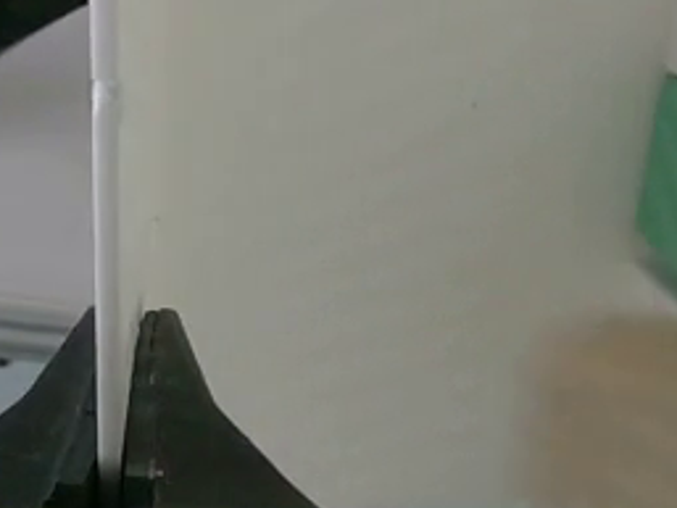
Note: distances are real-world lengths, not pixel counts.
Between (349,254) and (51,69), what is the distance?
0.492 meters

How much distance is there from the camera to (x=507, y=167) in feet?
0.627

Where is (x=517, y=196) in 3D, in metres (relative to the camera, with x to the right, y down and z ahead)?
(0.032, -0.011, 0.194)

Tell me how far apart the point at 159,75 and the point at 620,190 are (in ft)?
0.279

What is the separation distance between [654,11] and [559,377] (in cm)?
7.1

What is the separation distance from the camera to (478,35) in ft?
0.594

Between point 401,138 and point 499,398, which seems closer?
point 401,138

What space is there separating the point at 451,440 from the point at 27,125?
51.1 centimetres

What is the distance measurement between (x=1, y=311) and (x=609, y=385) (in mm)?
615

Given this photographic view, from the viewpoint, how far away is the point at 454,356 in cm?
20.6

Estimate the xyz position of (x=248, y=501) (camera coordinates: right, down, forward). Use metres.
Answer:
(-0.007, 0.019, 0.080)

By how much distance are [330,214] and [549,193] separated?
0.039 m

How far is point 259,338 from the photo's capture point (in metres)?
0.199

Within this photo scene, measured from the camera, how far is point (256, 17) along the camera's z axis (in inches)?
6.87

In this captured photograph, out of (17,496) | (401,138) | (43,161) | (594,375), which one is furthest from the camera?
(43,161)

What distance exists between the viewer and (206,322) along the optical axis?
19.6cm

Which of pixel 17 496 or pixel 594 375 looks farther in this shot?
pixel 594 375

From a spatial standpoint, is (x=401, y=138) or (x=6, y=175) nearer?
(x=401, y=138)

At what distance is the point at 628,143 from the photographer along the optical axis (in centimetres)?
19.1

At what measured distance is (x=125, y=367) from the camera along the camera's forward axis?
0.374ft

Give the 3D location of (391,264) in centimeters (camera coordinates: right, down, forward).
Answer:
(0.9, 0.2, 19.7)

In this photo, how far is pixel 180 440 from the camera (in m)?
0.093

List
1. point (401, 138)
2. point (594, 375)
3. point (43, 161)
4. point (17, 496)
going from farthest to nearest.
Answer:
point (43, 161), point (594, 375), point (401, 138), point (17, 496)
